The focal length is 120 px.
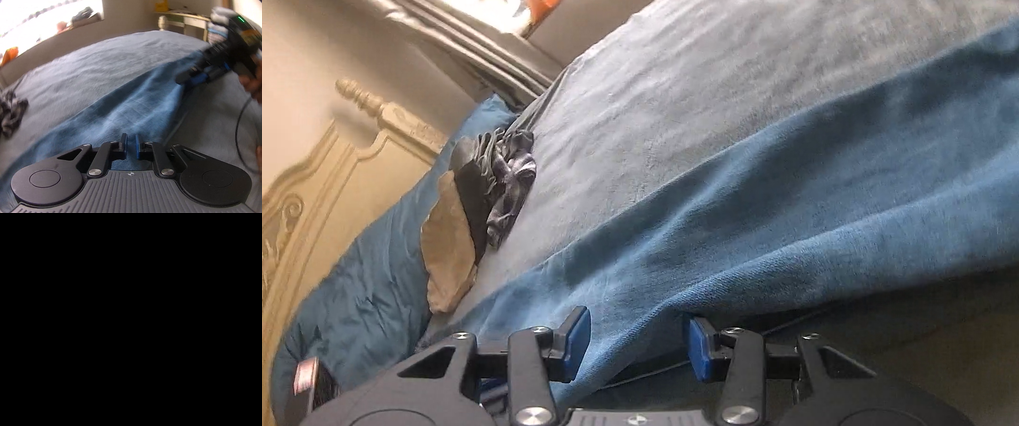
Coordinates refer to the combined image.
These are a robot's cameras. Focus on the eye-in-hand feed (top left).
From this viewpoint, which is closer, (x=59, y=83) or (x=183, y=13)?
(x=59, y=83)

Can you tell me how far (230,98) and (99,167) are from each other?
0.323m

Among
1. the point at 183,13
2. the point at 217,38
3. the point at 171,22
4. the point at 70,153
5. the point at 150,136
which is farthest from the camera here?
the point at 171,22

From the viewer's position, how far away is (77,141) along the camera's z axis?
0.598 ft

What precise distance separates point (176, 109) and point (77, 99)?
0.224 metres

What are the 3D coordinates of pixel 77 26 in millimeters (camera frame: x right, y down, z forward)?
(-622, -930, 1094)

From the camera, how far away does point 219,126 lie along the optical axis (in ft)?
0.608

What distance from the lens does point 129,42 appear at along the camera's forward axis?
59.4 centimetres

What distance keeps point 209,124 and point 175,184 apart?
18.8 cm

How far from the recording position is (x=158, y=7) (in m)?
1.201

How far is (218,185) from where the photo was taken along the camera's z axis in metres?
0.040

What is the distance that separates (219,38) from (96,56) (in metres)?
0.559

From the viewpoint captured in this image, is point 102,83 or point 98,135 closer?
point 98,135

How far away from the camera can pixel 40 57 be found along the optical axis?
0.999 metres

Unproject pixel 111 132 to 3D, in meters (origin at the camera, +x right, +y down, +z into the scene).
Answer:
(-0.031, 0.040, 0.192)

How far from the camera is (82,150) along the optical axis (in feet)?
0.273

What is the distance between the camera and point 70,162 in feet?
0.210
